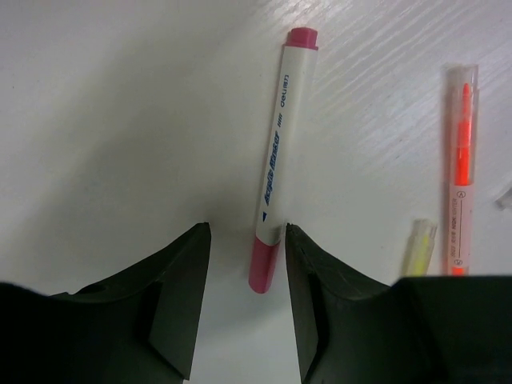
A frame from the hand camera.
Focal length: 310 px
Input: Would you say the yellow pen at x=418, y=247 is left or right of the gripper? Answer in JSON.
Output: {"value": "right"}
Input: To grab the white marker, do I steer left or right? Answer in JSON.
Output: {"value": "right"}
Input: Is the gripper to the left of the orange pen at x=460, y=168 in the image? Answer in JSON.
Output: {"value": true}
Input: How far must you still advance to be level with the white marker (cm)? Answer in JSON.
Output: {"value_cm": 2.1}
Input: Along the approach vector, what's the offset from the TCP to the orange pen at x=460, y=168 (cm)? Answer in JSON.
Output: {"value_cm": 2.0}
